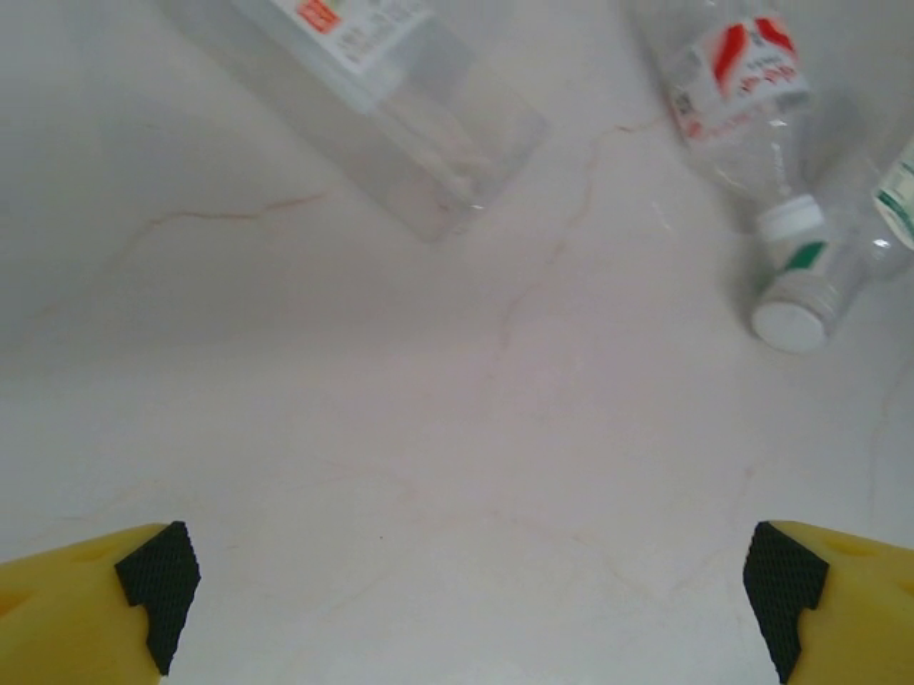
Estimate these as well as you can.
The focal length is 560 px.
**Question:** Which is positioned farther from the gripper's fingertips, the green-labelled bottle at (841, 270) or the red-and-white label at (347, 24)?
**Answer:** green-labelled bottle

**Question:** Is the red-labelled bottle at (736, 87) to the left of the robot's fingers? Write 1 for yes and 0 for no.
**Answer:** 0

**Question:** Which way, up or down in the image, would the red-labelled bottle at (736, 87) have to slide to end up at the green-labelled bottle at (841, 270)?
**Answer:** down

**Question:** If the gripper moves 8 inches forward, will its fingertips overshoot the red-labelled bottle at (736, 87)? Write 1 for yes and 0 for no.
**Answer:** 0

